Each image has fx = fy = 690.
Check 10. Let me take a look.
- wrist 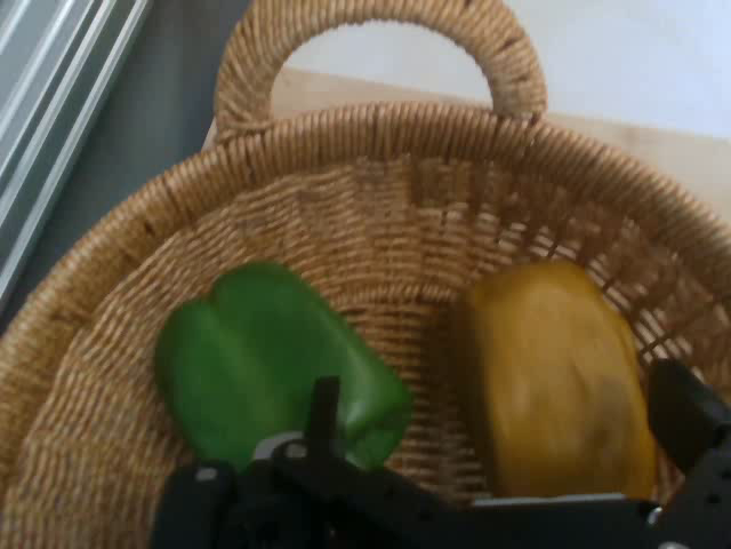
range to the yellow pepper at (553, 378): 205 mm
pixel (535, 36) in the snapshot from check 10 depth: 326 mm
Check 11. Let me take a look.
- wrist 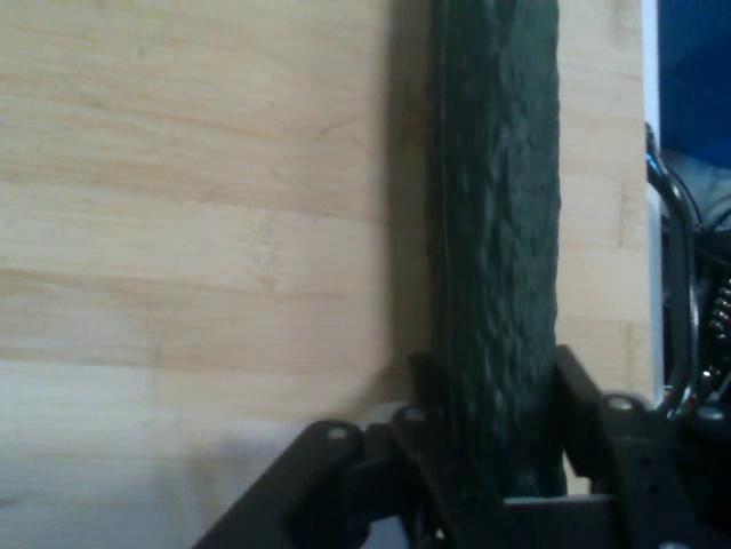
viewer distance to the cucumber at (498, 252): 162 mm
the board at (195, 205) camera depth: 197 mm
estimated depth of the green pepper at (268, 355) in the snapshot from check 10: 210 mm
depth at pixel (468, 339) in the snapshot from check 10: 226 mm
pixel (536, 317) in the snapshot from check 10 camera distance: 214 mm
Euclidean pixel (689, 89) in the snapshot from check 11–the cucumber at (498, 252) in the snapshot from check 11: 740 mm
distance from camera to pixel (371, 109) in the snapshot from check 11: 218 mm
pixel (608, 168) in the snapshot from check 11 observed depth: 241 mm
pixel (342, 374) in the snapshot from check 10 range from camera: 206 mm
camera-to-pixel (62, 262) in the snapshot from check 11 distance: 185 mm
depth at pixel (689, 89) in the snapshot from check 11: 790 mm
